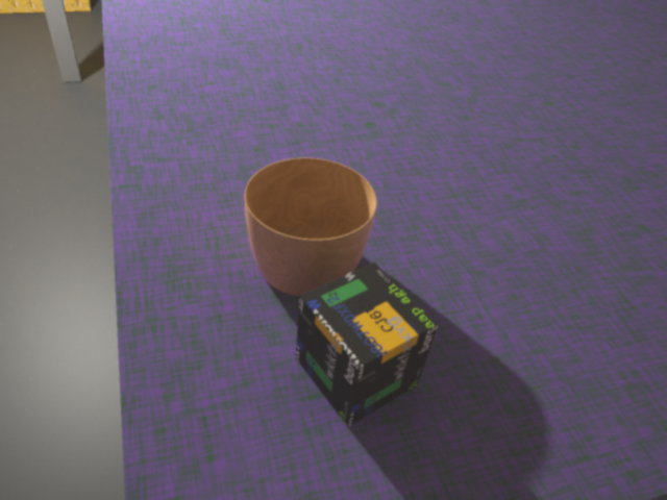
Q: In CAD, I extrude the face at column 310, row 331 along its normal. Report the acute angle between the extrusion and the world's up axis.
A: 90°
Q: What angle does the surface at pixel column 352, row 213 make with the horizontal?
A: 82°
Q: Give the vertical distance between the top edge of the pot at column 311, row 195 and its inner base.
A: 0.078 m
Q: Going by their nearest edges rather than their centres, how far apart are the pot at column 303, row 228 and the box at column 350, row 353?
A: 0.034 m
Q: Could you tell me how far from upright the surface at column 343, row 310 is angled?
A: 90°
